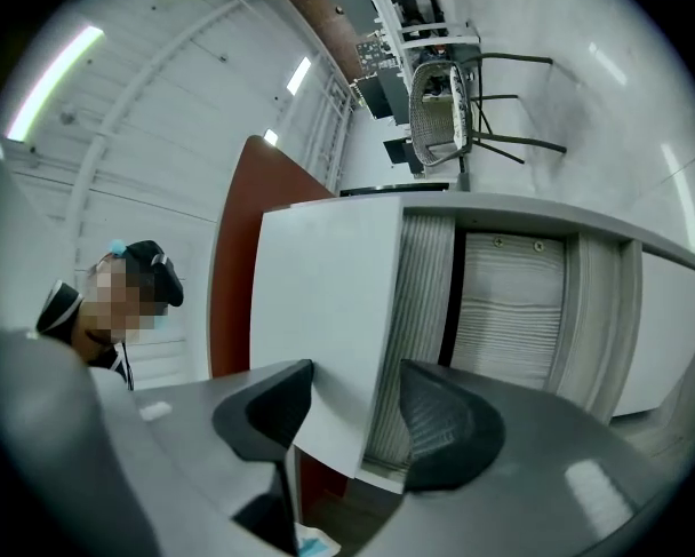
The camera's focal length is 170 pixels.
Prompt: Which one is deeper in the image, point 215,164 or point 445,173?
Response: point 445,173

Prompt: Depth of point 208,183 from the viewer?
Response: 159.7 centimeters

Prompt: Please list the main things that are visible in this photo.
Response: Gripper jaws, cabinet, chair, person, partition, ceiling lights

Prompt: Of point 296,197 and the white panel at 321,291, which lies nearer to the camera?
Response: the white panel at 321,291

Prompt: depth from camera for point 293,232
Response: 12.4 centimeters

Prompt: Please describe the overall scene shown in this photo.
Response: The photo is a wide-angle, sideways view of an indoor workspace, with two dark gripper jaws in front of a wood-grain cabinet that has white panels. A person wearing dark headgear is on the left, beside a reddish-brown partition. A woven chair stands on a pale, glossy floor in the background, and bright lights are fixed to a white ceiling.

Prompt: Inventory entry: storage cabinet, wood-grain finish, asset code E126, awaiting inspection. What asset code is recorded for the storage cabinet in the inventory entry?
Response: E126

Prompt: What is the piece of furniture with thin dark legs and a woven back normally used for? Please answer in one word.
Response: Sitting

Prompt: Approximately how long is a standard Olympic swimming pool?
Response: 50 metres

